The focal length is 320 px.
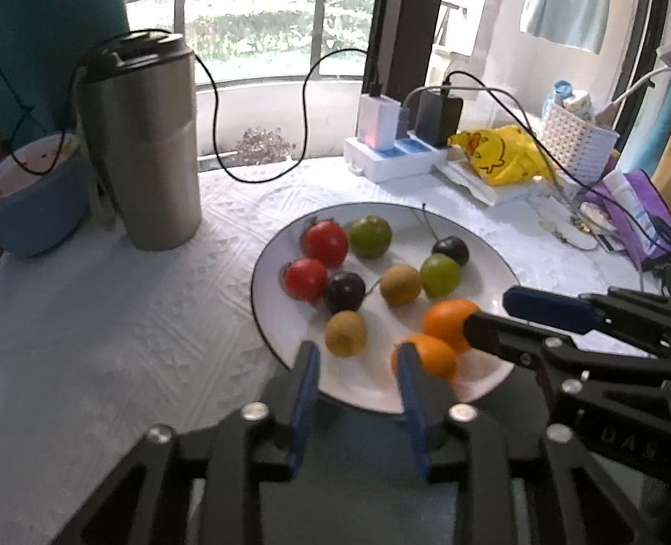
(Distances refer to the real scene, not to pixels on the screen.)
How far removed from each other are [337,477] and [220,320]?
0.398 ft

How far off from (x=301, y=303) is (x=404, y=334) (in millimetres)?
69

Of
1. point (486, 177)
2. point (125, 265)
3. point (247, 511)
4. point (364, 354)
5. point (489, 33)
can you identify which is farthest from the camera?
point (489, 33)

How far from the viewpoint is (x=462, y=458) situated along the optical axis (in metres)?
0.061

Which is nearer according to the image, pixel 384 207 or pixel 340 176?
pixel 384 207

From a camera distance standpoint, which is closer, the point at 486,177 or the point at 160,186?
the point at 160,186

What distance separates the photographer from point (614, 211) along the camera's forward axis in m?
0.291

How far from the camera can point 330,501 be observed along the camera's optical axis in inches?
5.00

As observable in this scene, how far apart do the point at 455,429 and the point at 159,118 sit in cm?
22.6

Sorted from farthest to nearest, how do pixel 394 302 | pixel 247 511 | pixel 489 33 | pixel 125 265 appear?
pixel 489 33 > pixel 125 265 > pixel 394 302 > pixel 247 511

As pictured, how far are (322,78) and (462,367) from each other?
1.957 meters

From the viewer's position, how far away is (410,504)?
0.126 metres

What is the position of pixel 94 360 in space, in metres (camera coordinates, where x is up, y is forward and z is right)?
(-0.058, 0.162, -0.161)

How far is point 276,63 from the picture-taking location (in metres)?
1.516

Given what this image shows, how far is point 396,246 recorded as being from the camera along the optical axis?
25.3cm

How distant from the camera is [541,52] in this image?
1.191 metres

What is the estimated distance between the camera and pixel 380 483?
5.30 inches

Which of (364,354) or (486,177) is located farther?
(486,177)

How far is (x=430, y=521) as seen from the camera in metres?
0.119

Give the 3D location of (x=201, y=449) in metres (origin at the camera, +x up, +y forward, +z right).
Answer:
(-0.045, 0.069, -0.035)

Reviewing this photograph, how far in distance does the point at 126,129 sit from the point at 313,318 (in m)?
0.178

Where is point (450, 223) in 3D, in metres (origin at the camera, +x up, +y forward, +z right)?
(0.040, 0.246, 0.093)

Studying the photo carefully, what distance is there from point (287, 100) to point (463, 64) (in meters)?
1.164
